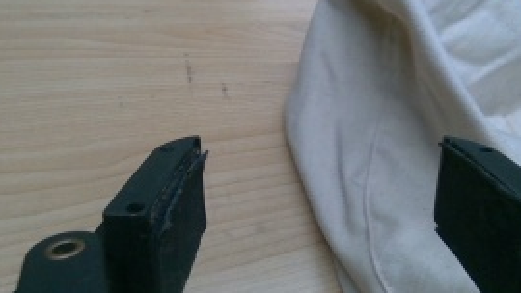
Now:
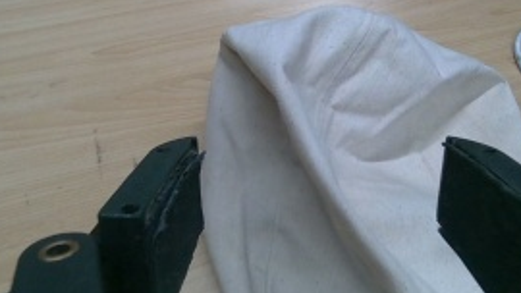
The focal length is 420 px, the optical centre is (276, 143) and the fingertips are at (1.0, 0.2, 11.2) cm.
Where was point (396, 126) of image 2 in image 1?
[490, 81]
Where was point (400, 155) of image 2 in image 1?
[486, 114]
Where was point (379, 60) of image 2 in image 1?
[486, 10]
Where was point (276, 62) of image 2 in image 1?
out of view
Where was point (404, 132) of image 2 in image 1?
[491, 93]
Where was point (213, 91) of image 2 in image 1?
[313, 25]
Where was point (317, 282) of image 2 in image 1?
[418, 198]
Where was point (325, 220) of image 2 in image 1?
[427, 145]
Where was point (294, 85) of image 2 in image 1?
[423, 6]
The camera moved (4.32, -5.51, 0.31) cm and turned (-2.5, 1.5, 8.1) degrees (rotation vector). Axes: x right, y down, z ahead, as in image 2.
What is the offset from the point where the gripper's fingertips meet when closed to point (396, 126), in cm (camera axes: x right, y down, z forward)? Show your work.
Same point in image 1: (490, 81)
Lens distortion: small
Corrected for the turn = (490, 81) rotated by (2.5, -1.5, -8.1) degrees = (466, 34)
Parallax in y = 34 - 126 = -92 px
Pixels from centre = 34 - 143 = -109 px
Depth = (focal length * move down - pixels from centre * move ahead) / parallax = (420 * (-5.51) - (-109) * 0.31) / (-92) = (-2314.2 - (-33.79)) / (-92) = -2280.41 / (-92) = 24.8 cm
Right of the camera = (x - centre x) * depth / focal length = (396 - 276) * 24.8 / 420 = 7.1 cm
Down from the camera = (y - centre y) * depth / focal length = (126 - 143) * 24.8 / 420 = -1.0 cm
From the fingertips = (right, down, depth) - fingertips = (7.1, -1.0, 24.8) - (1.0, 0.2, 11.2) = (6.1, -1.2, 13.6) cm
Would closing now pinch that exact spot? no
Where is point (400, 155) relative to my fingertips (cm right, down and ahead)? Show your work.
Same point in image 1: (486, 114)
Lens distortion: small
Corrected for the turn = (486, 114) rotated by (2.5, -1.5, -8.1) degrees = (466, 68)
Parallax in y = 68 - 155 = -87 px
Pixels from centre = 68 - 143 = -75 px
Depth = (focal length * move down - pixels from centre * move ahead) / parallax = (420 * (-5.51) - (-75) * 0.31) / (-87) = (-2314.2 - (-23.25)) / (-87) = -2290.95 / (-87) = 26.3 cm
Right of the camera = (x - centre x) * depth / focal length = (400 - 276) * 26.3 / 420 = 7.8 cm
Down from the camera = (y - centre y) * depth / focal length = (155 - 143) * 26.3 / 420 = 0.8 cm
From the fingertips = (right, down, depth) - fingertips = (7.8, 0.8, 26.3) - (1.0, 0.2, 11.2) = (6.8, 0.6, 15.1) cm
Would closing now pinch that exact spot? no
